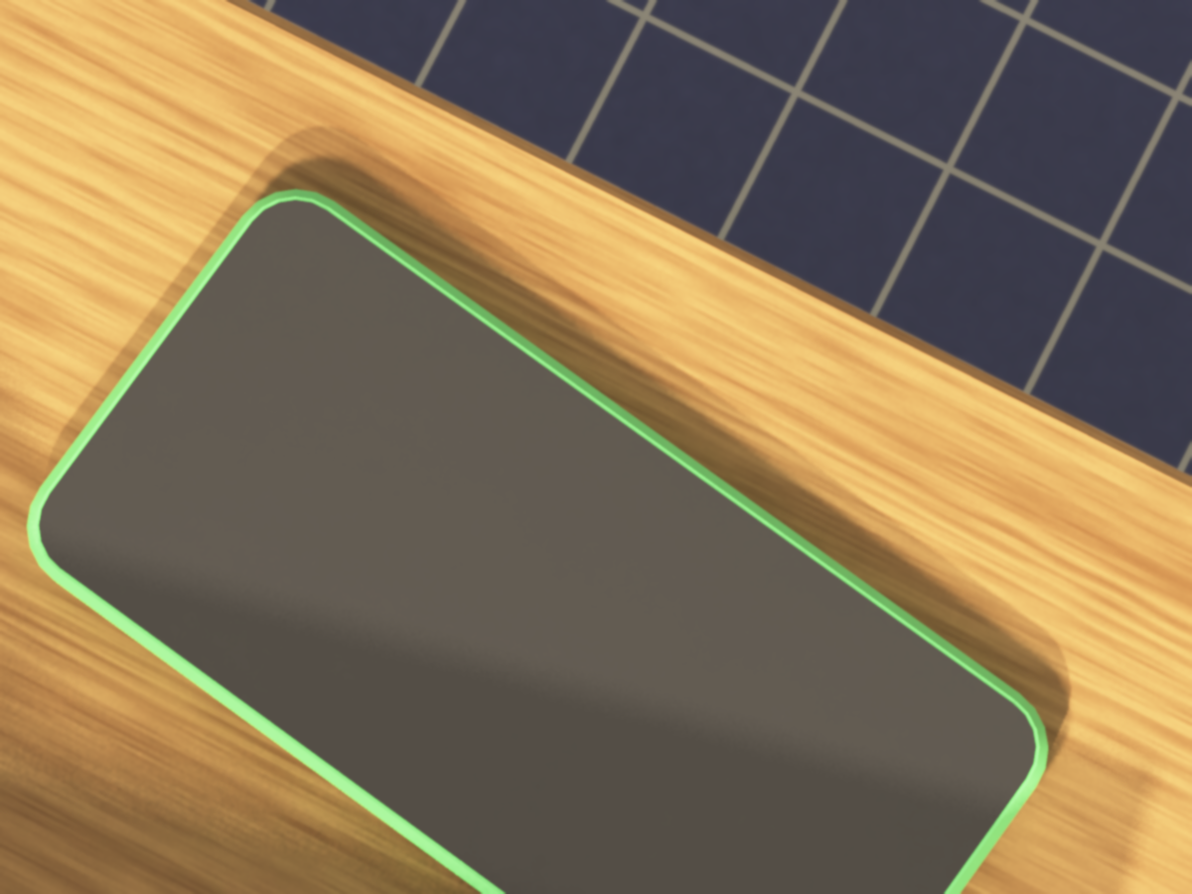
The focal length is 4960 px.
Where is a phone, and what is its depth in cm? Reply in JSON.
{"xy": [512, 598], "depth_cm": 79.2}
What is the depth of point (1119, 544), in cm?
80.1
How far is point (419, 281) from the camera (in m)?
0.80
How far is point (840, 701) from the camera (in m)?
0.79
